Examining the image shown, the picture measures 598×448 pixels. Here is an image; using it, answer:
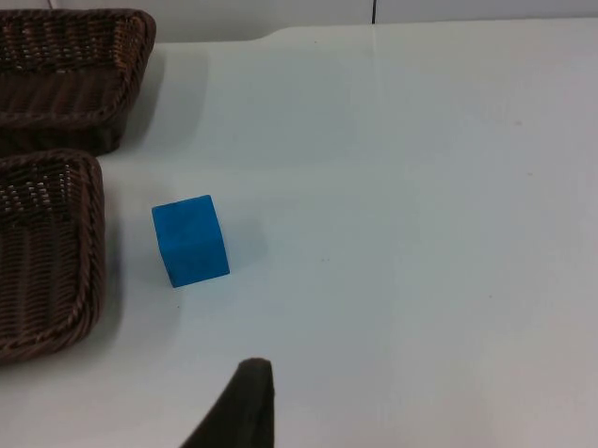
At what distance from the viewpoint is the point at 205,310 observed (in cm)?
45.7

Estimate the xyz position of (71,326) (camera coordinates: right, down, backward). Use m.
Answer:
(-0.150, 0.068, -0.380)

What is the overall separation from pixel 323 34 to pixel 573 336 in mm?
465

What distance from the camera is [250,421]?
0.288ft

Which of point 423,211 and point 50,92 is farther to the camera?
point 50,92

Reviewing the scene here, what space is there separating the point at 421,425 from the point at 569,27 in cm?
55.5

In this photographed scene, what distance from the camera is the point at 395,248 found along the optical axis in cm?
49.3

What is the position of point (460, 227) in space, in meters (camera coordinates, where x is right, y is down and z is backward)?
(0.142, 0.003, -0.506)

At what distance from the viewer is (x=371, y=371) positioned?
41.6 cm

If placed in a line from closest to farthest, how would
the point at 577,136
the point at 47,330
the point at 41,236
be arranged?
the point at 47,330
the point at 41,236
the point at 577,136

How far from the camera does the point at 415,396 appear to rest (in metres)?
0.402

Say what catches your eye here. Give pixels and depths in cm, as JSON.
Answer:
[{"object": "blue cube", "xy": [190, 240], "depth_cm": 44.2}]

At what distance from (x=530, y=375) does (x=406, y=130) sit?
0.923 feet

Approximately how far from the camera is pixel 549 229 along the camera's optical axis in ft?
1.645

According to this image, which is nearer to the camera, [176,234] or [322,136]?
[176,234]

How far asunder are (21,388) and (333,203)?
0.294m

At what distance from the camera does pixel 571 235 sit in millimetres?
495

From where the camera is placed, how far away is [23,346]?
37.3cm
